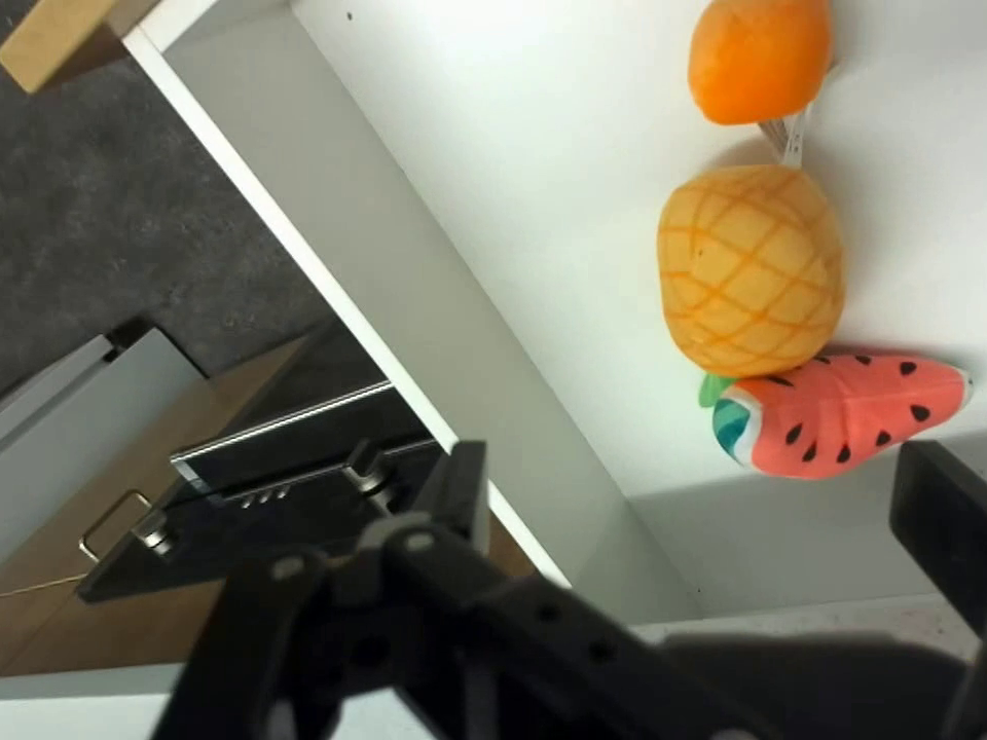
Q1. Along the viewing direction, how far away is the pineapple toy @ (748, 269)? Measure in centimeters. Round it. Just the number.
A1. 29

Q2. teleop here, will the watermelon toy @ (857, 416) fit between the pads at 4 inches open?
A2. yes

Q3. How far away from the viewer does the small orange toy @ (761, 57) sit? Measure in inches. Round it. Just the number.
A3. 11

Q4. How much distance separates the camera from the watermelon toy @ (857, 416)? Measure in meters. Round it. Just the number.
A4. 0.35

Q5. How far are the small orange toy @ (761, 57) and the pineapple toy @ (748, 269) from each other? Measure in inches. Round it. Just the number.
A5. 3

